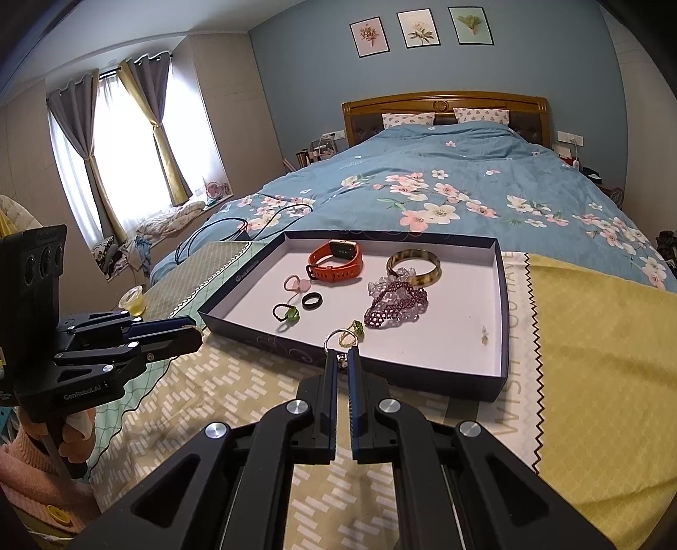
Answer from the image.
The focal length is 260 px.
Query: Can the hand, opened 2.9 cm, get around the orange watch? Answer yes or no.
Result: no
Query: How far is the tray from me, looking through this camera in centimetres?
Result: Somewhere near 19.6 cm.
Query: In this picture, how far from the camera is the orange watch in centimetres?
Result: Close to 32.4 cm.
